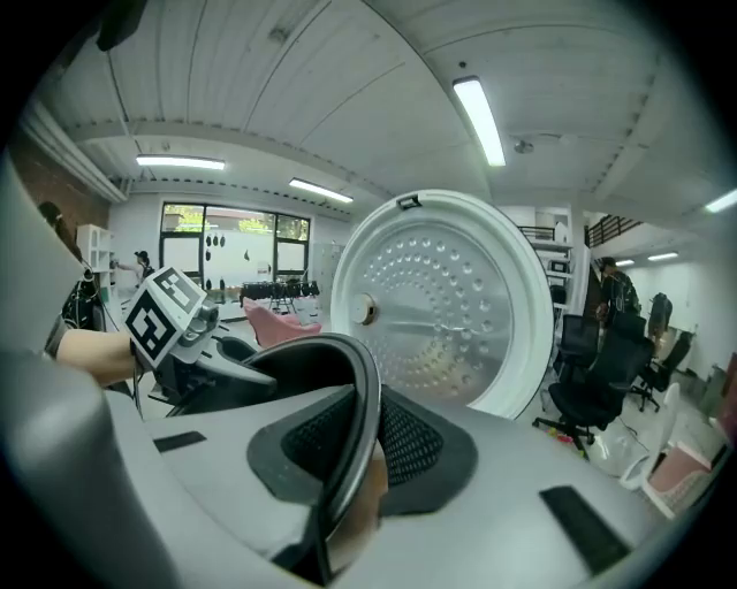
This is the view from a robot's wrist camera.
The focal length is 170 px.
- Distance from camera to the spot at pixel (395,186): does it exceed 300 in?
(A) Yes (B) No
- (B)
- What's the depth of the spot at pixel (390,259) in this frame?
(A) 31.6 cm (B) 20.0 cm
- (B)
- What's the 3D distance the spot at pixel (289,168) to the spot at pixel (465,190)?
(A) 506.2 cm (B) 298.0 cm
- (B)
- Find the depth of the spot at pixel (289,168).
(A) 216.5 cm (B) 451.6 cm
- (A)
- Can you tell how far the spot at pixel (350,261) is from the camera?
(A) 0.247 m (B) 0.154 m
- (A)
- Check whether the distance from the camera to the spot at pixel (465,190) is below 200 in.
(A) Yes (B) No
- (A)
